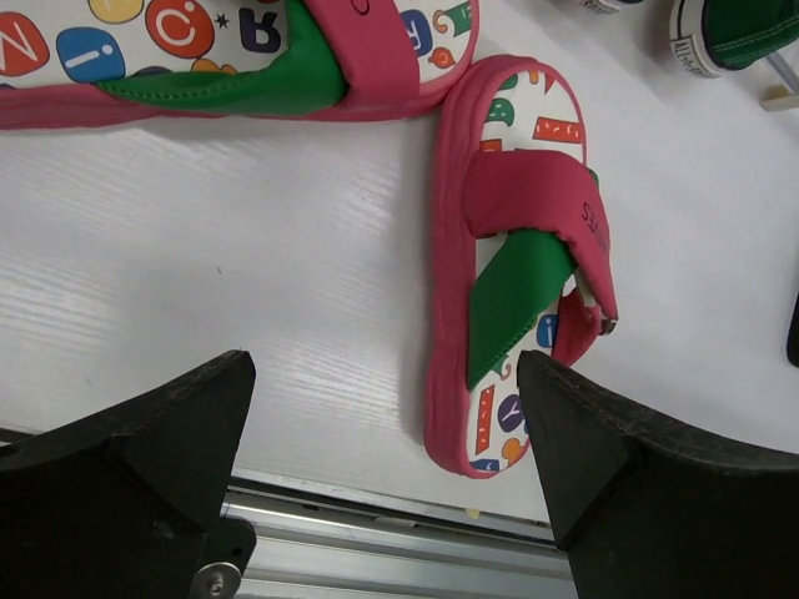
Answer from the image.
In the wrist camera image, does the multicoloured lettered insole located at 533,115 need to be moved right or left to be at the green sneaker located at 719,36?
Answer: right
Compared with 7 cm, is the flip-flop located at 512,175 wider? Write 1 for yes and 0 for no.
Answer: 1
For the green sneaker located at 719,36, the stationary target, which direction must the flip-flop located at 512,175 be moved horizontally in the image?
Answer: right
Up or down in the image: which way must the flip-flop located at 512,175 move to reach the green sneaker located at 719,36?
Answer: up
